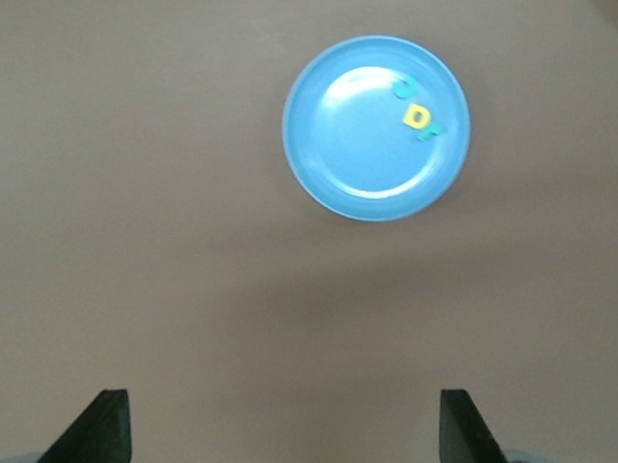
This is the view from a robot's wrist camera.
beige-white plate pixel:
No beige-white plate visible.
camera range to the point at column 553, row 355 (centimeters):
62
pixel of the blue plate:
column 350, row 149
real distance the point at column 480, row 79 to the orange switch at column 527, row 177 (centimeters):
No orange switch in this image.
